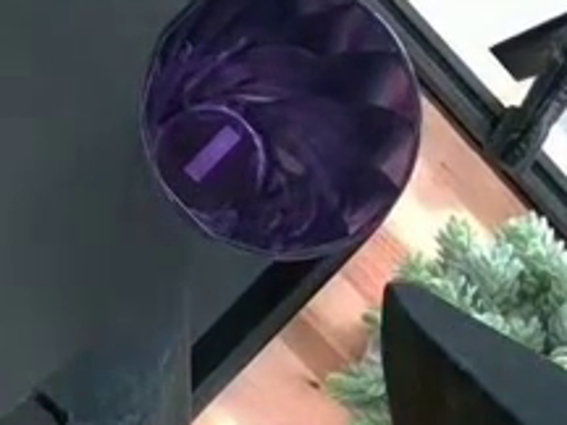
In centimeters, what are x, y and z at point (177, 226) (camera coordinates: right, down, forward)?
(-5.3, 0.7, 41.7)

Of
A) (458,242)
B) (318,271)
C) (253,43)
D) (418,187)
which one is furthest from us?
(418,187)

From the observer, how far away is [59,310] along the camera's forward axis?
0.402m

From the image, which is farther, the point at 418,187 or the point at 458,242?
the point at 418,187

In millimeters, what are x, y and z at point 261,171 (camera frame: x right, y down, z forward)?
(-12, -20, 417)

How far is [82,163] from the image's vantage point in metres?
0.407

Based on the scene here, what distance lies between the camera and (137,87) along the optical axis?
41.6 centimetres

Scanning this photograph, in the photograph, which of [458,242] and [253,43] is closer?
[253,43]

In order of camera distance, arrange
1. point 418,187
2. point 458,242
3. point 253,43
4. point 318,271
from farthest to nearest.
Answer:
point 418,187
point 318,271
point 458,242
point 253,43

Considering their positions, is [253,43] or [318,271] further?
[318,271]

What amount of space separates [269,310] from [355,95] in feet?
0.461

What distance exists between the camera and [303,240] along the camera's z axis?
283mm

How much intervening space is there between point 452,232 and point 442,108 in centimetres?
9.0

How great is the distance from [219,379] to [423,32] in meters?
0.199

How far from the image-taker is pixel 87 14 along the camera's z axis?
0.411 metres

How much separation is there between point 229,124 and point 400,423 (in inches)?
12.89

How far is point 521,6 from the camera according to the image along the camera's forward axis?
138.7 centimetres

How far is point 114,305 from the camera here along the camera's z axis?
0.408 m

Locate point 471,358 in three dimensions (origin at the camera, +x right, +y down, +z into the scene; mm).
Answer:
(18, 14, 85)

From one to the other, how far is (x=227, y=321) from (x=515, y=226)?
14.4 cm

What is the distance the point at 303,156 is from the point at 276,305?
0.258 ft

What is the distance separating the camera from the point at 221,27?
29.3cm

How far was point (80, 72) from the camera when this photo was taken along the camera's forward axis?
409 millimetres
